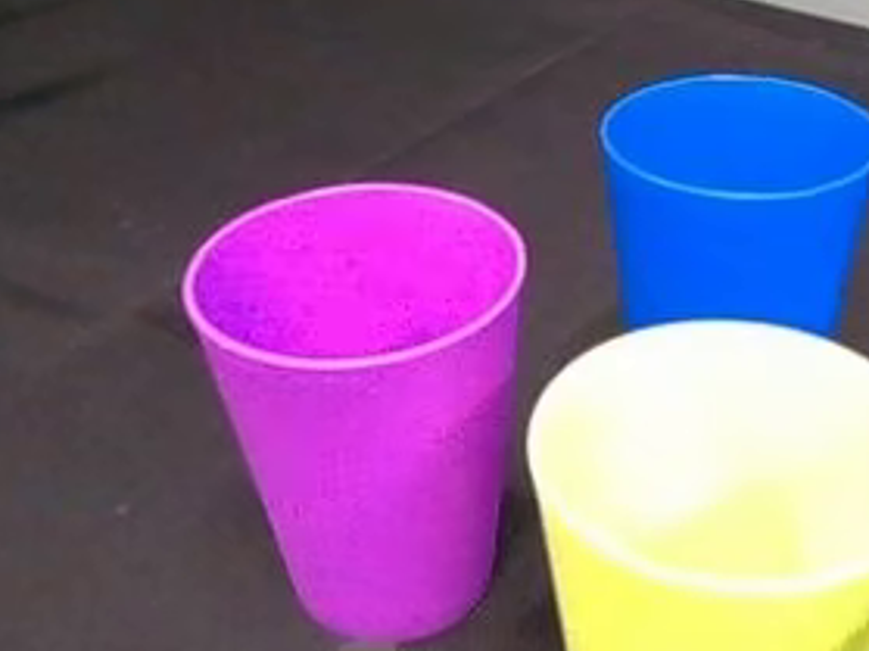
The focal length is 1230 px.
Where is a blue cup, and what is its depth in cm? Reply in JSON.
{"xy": [770, 154], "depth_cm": 30.8}
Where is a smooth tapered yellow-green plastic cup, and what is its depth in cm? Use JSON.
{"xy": [736, 475], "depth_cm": 22.5}
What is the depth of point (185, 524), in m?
0.290
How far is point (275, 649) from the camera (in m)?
0.260
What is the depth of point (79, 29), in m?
0.541
